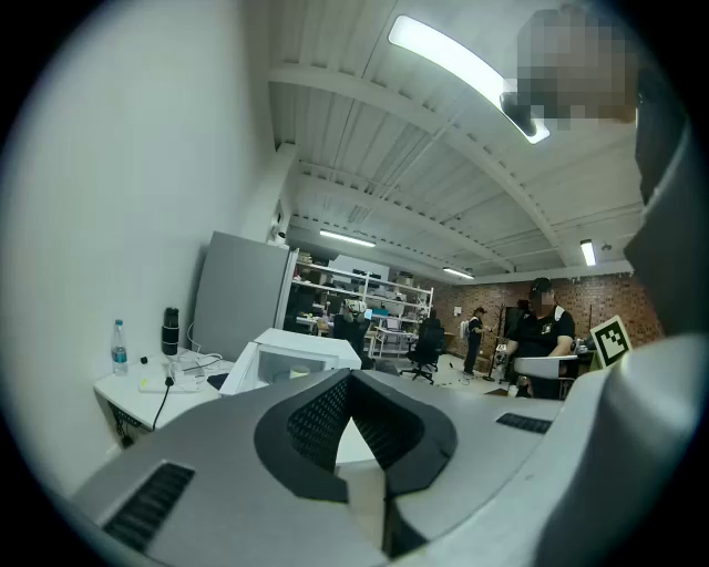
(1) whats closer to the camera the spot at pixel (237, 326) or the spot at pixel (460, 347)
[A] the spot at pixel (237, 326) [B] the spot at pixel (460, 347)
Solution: A
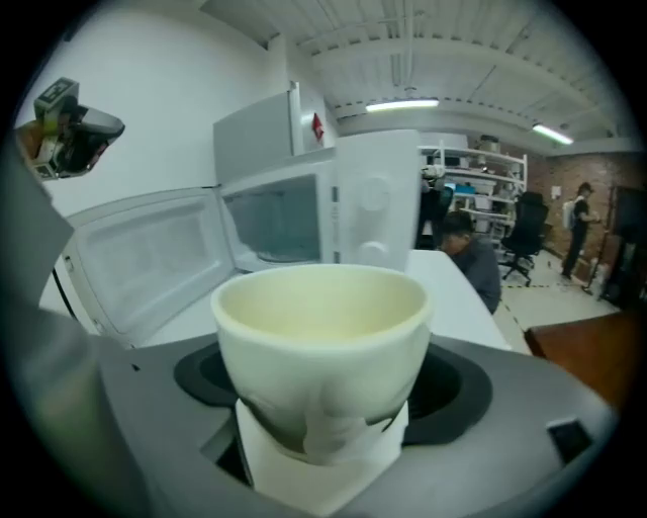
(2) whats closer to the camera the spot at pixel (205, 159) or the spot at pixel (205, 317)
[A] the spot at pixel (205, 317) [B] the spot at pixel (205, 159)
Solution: A
